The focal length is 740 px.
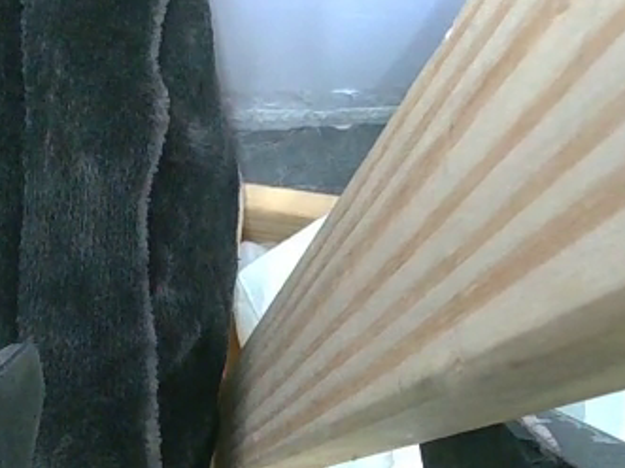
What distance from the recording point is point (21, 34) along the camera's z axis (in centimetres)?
19.7

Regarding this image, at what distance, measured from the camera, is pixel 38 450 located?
0.180 m

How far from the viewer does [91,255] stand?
0.192 m

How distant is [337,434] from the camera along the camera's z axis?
124mm

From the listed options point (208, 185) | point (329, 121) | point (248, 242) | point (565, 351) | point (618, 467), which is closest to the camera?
point (565, 351)

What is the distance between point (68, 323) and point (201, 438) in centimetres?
8.3

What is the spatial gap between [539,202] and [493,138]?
1.4cm

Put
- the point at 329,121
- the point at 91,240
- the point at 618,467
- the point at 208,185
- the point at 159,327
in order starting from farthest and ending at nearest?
the point at 329,121
the point at 208,185
the point at 159,327
the point at 91,240
the point at 618,467

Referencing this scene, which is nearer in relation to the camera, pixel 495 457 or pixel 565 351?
pixel 565 351

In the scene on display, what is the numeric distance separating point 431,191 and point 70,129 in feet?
0.417

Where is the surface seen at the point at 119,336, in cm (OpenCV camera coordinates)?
(-5.2, 2.8, 19.5)

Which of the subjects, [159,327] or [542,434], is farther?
[159,327]

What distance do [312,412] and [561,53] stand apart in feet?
0.281

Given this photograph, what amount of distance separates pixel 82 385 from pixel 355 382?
0.329ft

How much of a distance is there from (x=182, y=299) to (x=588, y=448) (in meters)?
0.167

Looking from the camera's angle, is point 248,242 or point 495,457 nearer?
point 495,457

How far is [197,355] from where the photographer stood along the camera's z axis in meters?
0.252

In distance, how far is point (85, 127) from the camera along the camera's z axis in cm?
19.4

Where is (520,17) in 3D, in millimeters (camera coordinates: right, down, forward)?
(22, -23, 81)

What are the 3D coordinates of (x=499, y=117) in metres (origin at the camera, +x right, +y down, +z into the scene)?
(0.020, -0.012, 0.081)

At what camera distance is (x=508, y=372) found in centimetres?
7.4

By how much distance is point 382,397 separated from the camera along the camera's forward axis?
0.330 feet

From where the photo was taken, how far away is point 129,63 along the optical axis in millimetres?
198
